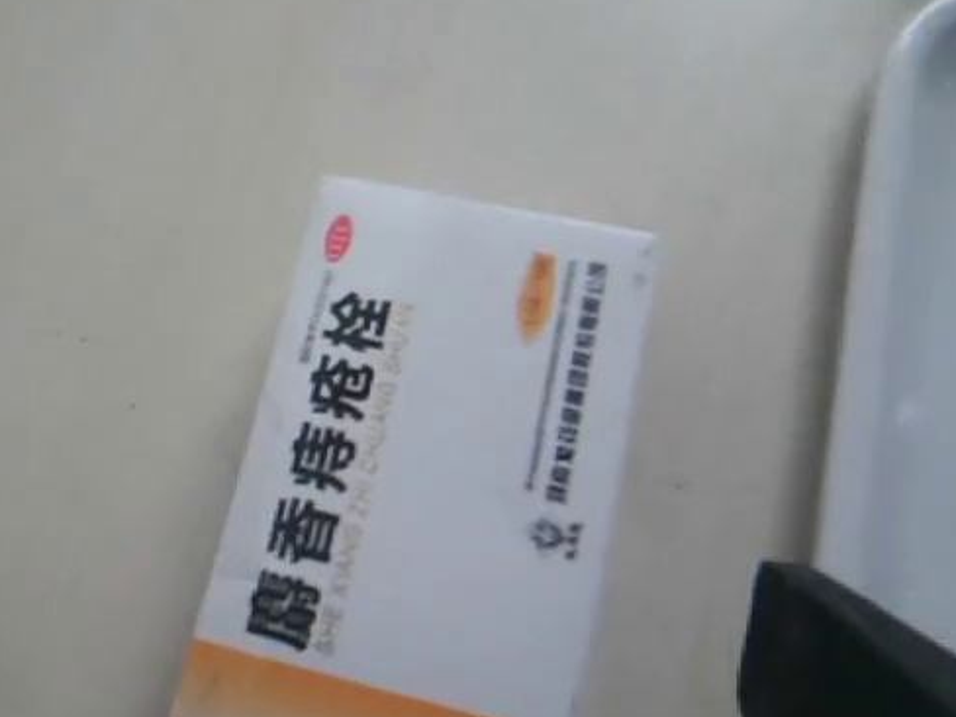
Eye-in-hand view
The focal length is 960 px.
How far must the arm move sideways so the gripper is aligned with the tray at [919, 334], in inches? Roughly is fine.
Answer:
Just about 4 inches to the right.
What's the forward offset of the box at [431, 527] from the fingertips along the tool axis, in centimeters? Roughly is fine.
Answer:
About 2 centimeters, forward only.
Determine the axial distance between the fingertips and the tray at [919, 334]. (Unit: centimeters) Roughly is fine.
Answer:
Looks like 7 centimeters.
